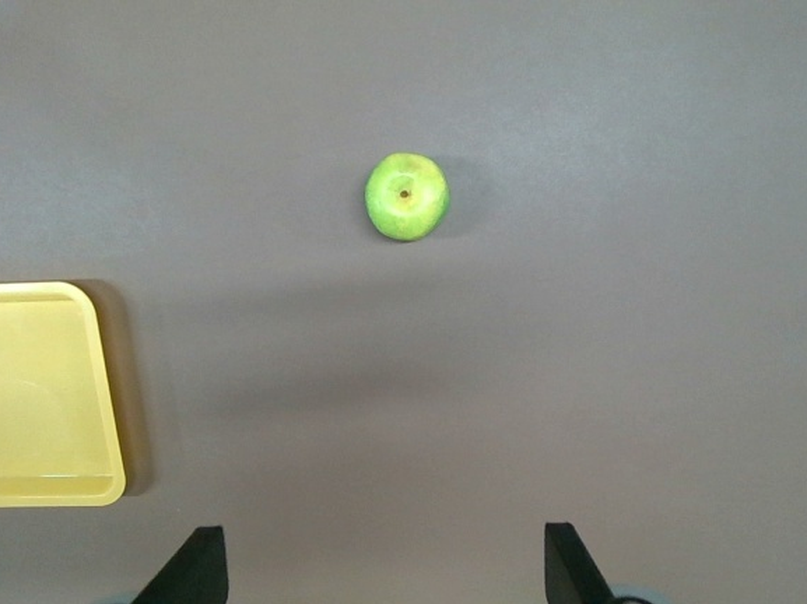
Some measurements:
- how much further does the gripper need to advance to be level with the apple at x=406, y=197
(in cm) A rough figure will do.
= 35
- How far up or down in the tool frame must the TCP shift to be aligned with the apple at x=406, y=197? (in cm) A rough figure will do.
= up by 15
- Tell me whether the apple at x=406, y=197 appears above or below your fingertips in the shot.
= above
